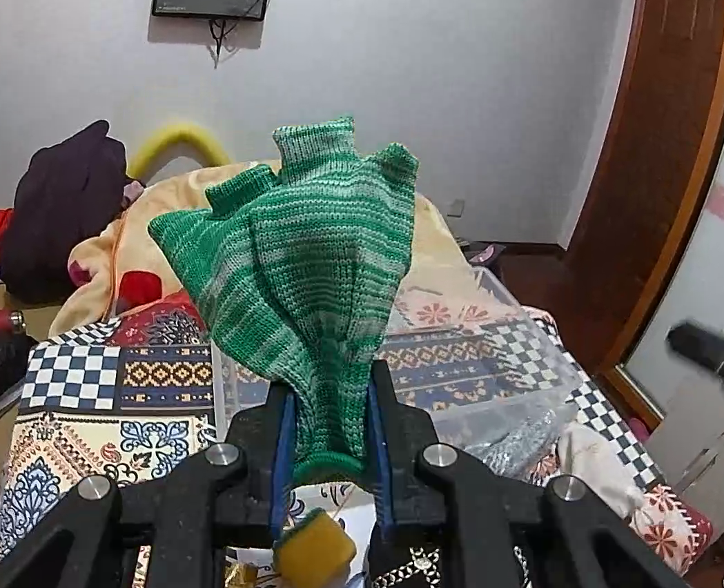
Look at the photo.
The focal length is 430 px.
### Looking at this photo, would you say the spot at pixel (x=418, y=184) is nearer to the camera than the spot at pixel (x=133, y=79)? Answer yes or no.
no

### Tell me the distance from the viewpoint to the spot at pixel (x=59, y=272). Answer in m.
0.64 m

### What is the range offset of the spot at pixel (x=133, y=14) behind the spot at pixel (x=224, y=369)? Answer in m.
0.85 m

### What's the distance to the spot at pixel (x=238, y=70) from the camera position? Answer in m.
1.35 m

